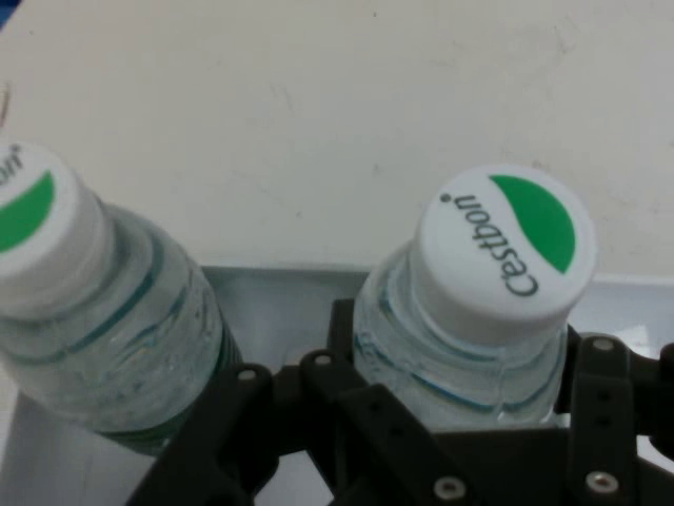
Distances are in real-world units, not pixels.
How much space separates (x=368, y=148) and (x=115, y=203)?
139mm

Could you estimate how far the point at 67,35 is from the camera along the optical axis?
38.9cm

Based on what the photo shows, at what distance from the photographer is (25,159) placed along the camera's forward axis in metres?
0.14

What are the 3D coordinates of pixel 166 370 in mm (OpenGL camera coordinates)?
(-49, -34, -185)

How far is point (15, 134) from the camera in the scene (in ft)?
1.18

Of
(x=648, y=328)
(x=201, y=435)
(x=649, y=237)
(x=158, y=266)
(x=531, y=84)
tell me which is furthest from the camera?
(x=531, y=84)

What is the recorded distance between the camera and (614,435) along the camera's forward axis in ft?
0.34

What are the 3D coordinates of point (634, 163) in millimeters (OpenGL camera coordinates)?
(158, 47, -343)

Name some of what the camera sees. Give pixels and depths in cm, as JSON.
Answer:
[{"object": "green-labelled bottle", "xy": [494, 306], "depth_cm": 12.2}]

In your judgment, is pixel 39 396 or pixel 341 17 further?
pixel 341 17

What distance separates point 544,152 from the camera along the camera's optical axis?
0.35m

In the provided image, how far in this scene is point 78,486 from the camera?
27.5 centimetres

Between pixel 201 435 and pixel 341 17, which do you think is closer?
pixel 201 435

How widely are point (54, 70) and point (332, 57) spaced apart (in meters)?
0.16

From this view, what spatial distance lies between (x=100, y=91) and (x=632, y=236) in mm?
302

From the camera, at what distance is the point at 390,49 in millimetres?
378

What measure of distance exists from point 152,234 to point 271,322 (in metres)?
0.13

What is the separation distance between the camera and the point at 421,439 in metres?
0.10
